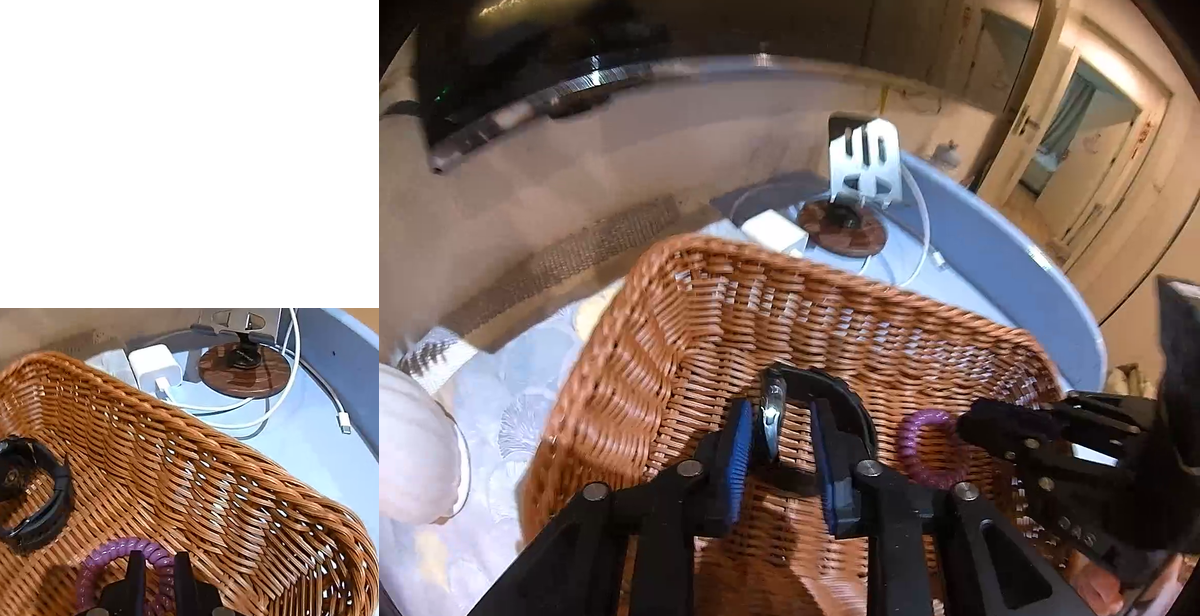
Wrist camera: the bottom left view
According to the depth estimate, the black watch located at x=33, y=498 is 178 mm from the camera.
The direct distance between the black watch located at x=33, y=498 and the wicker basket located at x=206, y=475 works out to 123 mm.
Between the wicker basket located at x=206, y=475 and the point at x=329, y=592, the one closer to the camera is the point at x=329, y=592.
